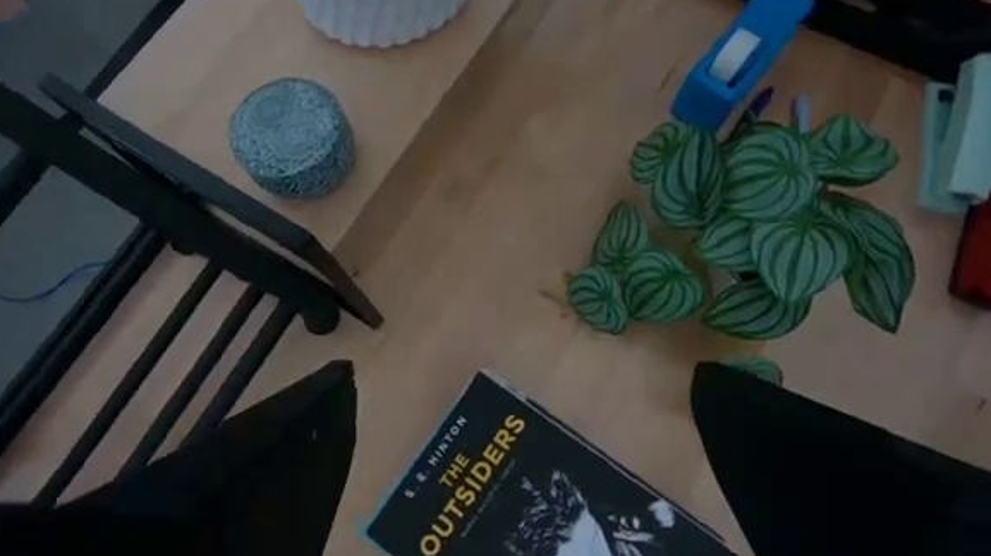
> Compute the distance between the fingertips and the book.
0.306 metres.
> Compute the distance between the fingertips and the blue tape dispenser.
0.428 metres.
